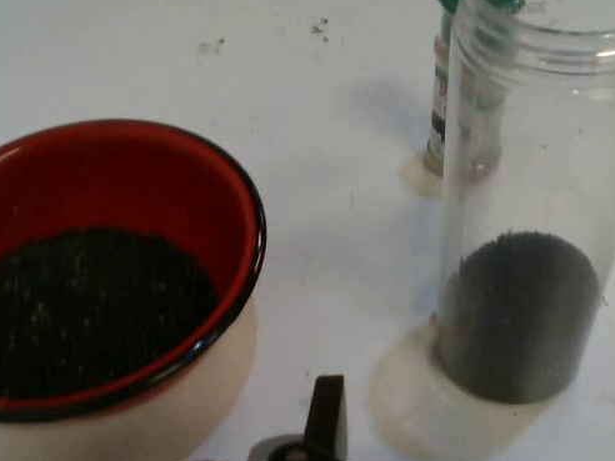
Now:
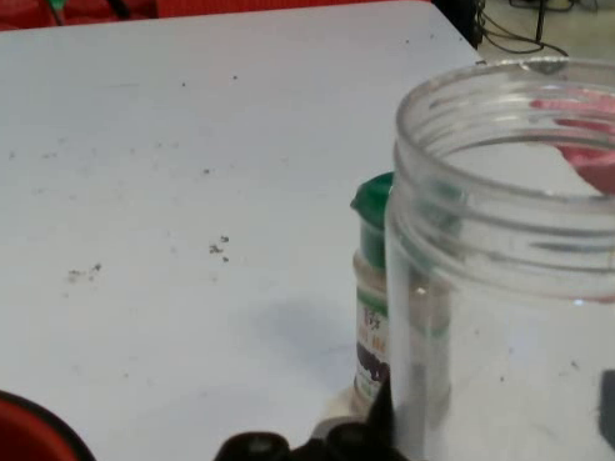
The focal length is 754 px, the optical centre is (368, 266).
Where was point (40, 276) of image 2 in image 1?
[176, 47]
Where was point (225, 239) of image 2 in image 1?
[325, 21]
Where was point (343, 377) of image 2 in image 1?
[418, 141]
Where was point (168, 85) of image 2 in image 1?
out of view
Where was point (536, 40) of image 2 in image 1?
out of view
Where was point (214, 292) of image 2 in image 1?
[316, 68]
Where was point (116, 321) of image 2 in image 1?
[240, 88]
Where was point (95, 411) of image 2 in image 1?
hidden
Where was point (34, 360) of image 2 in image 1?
[181, 114]
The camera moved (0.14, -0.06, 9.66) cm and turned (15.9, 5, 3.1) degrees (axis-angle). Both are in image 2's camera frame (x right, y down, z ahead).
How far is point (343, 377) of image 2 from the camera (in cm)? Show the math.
In image 1: (418, 141)
Lens distortion: small
With the camera's turn undone = (418, 141) rotated by (-15.9, -5, -3.1) degrees = (351, 351)
Disparity in y = 351 − 377 = -26 px
Pixels from centre = 351 − 266 = 85 px
Depth = (focal length × move down − pixels from centre × move ahead) / disparity = (754 × (-0.06) − 85 × 9.66) / (-26) = (-45.24 − 821.1) / (-26) = -866.34 / (-26) = 33.3 cm
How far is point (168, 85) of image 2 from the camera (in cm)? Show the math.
In image 1: out of view, so can't triangulate
Depth by eye ≈ 61.1 cm
